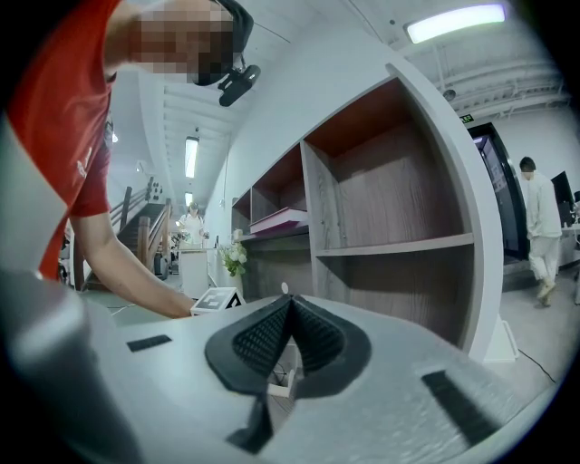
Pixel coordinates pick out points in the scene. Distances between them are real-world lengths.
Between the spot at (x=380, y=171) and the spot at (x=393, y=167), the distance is 1.3 inches.
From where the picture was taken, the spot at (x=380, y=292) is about 10.5 inches away.
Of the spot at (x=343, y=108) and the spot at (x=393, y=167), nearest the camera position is the spot at (x=343, y=108).
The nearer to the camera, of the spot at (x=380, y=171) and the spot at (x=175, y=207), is the spot at (x=380, y=171).
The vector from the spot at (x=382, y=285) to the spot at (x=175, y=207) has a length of 201.6 inches.
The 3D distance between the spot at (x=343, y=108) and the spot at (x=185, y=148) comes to 95.1 inches.
